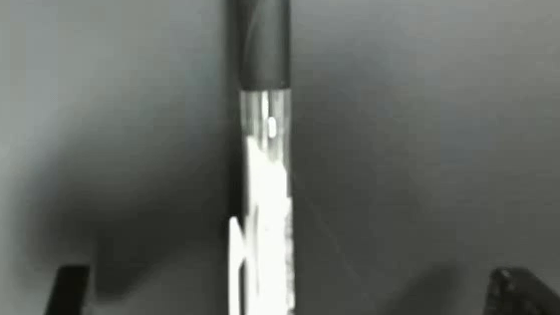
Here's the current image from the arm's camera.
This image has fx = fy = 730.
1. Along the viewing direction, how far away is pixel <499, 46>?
17.8 cm
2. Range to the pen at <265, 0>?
16.0 cm
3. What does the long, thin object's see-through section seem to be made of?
It seems to be made of clear plastic.
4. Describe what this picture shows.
A blurry close-up shows a pen with a dark section and a clear, shiny section lying on a plain grey surface, with dark gripper tips at the lower corners.
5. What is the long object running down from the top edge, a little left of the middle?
It looks like a pen.
